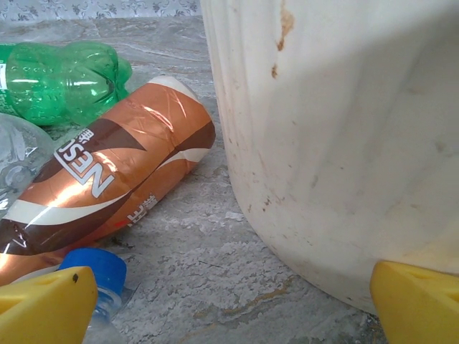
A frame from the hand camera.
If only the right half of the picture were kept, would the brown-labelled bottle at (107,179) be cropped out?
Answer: Yes
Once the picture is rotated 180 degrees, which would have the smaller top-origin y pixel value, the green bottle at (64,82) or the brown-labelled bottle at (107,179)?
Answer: The brown-labelled bottle
